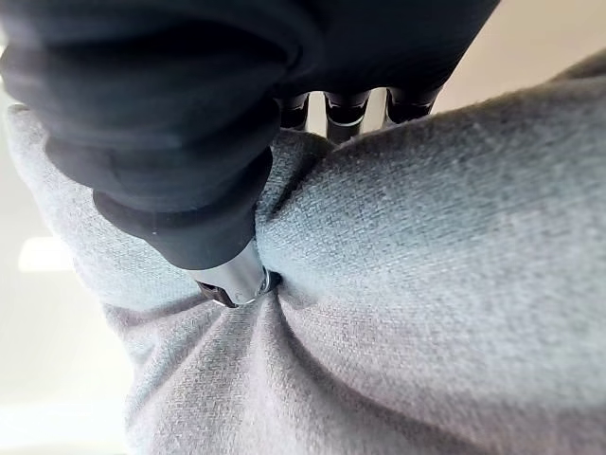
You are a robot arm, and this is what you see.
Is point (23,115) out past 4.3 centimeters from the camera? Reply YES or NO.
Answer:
YES
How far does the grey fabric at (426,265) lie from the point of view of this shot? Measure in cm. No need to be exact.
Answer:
~6 centimeters
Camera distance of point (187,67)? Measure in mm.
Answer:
~41 millimeters
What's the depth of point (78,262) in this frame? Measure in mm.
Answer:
~105 millimeters
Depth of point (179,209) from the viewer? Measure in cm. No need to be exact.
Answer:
~6 centimeters
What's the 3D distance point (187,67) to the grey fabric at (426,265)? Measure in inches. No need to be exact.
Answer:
~2 inches
